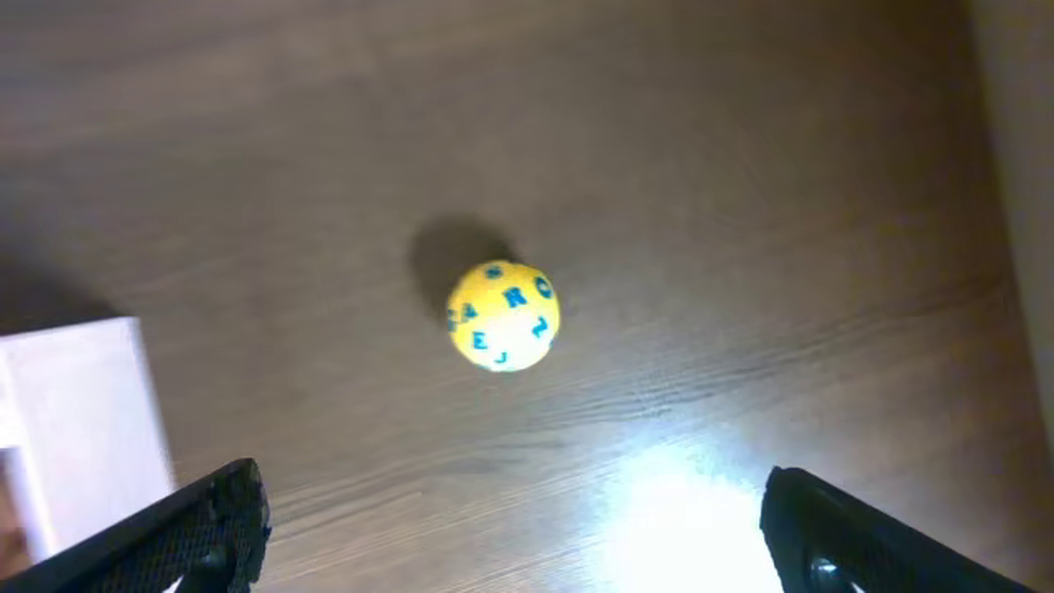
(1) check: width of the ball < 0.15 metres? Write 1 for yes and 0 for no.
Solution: 1
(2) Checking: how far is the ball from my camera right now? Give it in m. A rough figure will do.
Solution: 0.29 metres
